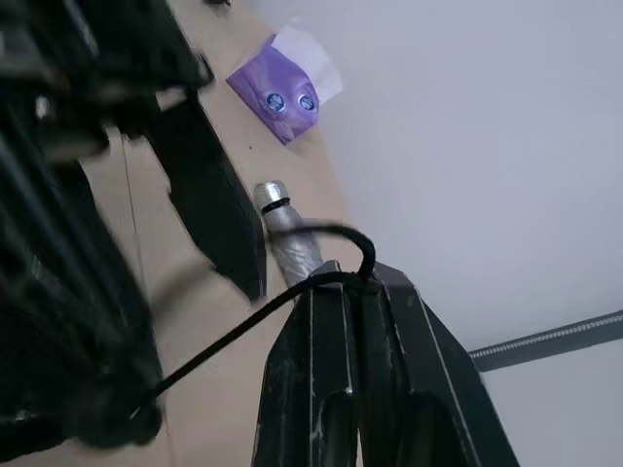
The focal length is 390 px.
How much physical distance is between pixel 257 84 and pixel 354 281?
0.427 meters

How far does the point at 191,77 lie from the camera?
107 millimetres

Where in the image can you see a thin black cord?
(242,327)

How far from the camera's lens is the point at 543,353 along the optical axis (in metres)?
0.655

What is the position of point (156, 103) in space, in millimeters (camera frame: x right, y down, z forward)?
(-47, -40, 118)

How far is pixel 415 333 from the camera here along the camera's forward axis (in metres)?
0.066

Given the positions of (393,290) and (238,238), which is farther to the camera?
(238,238)

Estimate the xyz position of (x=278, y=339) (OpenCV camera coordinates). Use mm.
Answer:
(-5, 19, 70)

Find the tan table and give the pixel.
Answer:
[155,243]

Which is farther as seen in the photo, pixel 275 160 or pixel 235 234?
pixel 275 160

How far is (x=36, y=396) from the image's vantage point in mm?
98

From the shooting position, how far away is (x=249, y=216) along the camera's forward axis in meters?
0.130

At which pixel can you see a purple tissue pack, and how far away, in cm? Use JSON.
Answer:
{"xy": [283, 96], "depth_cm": 46.9}

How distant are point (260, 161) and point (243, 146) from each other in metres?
0.026

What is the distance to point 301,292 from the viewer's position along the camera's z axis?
8.1cm

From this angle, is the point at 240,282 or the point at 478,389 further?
the point at 240,282

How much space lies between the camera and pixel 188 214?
132 millimetres

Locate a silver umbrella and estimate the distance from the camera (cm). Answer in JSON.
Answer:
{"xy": [295, 254], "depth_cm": 38.7}

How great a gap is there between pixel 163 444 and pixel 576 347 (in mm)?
671

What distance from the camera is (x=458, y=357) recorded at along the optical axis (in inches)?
2.51
